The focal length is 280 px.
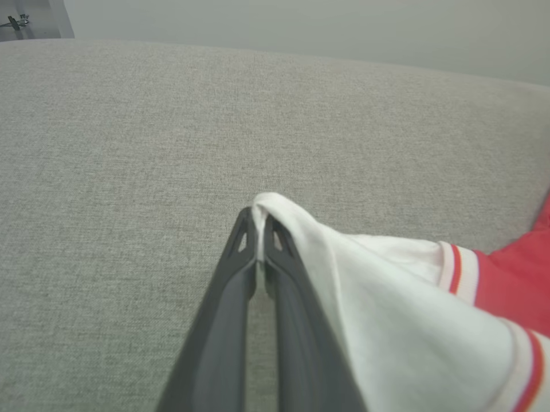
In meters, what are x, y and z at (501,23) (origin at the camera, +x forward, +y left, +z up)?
(0.522, -0.422, 0.341)

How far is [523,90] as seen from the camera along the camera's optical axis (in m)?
0.365

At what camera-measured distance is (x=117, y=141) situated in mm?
184

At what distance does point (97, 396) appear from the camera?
0.343 ft

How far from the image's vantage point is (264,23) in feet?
1.657

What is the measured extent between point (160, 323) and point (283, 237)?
77 millimetres

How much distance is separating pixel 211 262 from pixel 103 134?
127mm

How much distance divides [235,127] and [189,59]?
133mm

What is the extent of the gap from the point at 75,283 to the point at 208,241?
0.221 ft

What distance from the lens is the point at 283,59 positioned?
31.5cm

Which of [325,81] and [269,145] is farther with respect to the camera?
[325,81]

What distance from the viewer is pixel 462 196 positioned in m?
0.199

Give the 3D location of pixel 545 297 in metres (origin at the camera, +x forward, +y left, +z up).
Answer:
(0.157, -0.145, -0.049)

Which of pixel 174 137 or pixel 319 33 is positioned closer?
pixel 174 137

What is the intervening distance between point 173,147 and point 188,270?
0.301ft

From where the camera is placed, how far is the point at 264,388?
0.380ft

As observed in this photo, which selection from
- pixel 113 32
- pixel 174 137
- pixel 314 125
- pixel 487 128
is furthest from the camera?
pixel 113 32

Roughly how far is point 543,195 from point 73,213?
318 mm

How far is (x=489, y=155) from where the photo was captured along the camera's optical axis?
0.235 metres

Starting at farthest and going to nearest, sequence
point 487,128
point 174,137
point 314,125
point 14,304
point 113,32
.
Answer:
point 113,32
point 487,128
point 314,125
point 174,137
point 14,304

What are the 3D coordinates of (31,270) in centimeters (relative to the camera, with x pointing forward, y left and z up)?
(12.5, 12.0, -3.2)

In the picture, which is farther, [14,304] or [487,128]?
[487,128]

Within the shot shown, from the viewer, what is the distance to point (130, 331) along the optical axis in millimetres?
119
